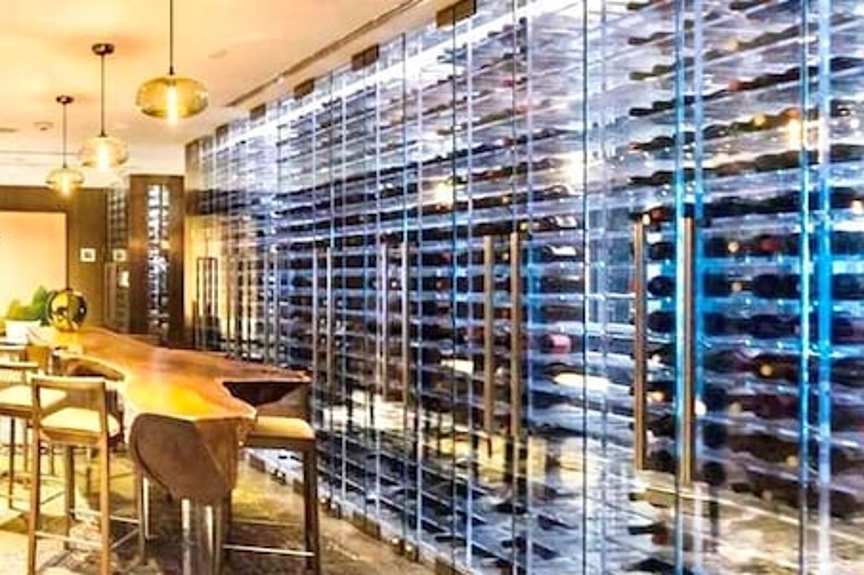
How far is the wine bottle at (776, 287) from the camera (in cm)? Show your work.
Edge pixels: (748, 284), (797, 284)
Actual span ≈ 14.1 cm
Span in the image = 797 - 748 = 49 px
Focal length ≈ 1030 px
Distance from the camera = focal length · actual span / span in the image = 1030 · 14.1 / 49 = 296.4 cm
